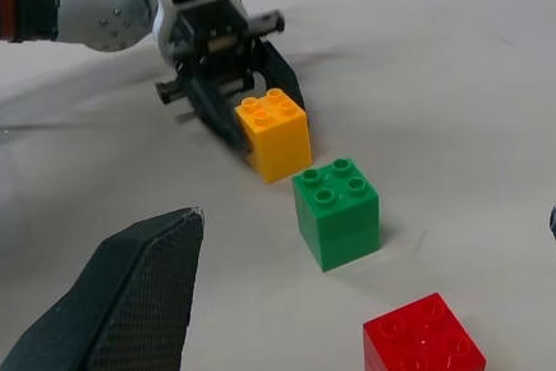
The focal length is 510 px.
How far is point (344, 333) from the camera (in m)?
0.21
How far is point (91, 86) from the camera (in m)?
0.38
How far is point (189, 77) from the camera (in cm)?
30.5
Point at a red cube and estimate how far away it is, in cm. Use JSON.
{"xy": [426, 363], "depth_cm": 15.7}
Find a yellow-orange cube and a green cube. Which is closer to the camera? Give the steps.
Yellow-orange cube: at (275, 123), depth ≈ 26.6 cm
Green cube: at (338, 201), depth ≈ 21.8 cm
Compare the depths: 21.8 < 26.6
Answer: green cube
